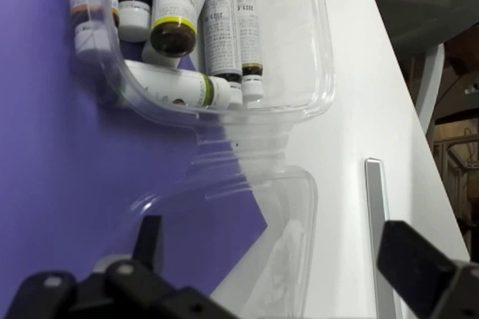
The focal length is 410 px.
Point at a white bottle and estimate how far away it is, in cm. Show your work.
Position in the image: (221, 32)
Opposite edges: (204, 49), (239, 46)
Span in pixels = sqrt((239 - 204)**2 + (49 - 46)**2) = 35 px
True span ~ 2.3 cm
Distance = focal length * true span / span in pixels = 410 * 2.3 / 35 = 26.9 cm
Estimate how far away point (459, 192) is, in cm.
342.8
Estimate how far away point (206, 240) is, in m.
0.26
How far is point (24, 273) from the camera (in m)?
0.18
